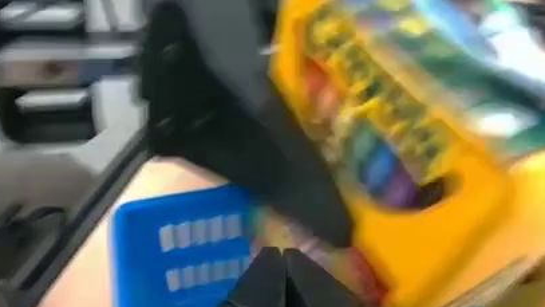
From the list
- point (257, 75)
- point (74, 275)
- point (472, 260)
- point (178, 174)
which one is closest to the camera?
point (472, 260)

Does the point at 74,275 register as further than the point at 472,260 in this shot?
Yes

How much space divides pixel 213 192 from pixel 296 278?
0.093m

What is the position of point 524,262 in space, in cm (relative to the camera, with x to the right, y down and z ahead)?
(4.3, 1.9, 7.5)

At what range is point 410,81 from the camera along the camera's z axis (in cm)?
7.4

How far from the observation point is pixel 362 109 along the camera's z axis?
3.40 inches

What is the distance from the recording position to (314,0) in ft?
0.308

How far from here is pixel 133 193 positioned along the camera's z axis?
0.250 m

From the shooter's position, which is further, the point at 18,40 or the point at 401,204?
the point at 18,40

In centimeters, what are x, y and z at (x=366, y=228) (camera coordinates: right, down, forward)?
(1.9, 1.6, 9.0)

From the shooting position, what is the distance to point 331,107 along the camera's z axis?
96mm

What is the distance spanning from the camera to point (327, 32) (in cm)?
9.2

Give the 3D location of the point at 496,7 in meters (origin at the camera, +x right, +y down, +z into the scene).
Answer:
(0.041, -0.026, 0.084)

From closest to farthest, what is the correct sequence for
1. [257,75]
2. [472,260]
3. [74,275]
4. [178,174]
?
[472,260] < [257,75] < [74,275] < [178,174]

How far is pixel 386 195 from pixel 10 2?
11.2 centimetres

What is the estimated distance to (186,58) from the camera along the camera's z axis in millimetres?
125

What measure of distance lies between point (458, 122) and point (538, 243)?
0.025 m

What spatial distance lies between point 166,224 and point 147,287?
2.6cm

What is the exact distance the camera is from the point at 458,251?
0.070 m

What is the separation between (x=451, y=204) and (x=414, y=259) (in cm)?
1.4

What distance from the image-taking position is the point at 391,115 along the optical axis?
7.9cm

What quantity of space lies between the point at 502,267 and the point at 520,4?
0.493 meters

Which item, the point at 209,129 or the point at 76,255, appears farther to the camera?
the point at 76,255
